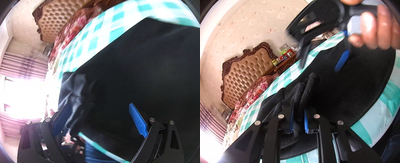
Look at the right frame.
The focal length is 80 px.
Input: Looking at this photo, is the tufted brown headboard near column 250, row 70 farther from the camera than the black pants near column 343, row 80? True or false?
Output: True
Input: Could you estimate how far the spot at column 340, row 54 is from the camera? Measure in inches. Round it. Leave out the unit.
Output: 9
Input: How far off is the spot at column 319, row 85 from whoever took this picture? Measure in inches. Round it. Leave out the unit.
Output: 8
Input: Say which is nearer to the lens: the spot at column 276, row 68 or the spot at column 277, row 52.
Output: spot at column 276, row 68
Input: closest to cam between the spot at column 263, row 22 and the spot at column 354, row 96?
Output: spot at column 354, row 96
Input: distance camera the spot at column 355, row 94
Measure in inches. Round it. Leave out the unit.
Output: 4
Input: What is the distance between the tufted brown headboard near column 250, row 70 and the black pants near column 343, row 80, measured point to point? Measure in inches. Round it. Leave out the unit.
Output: 66
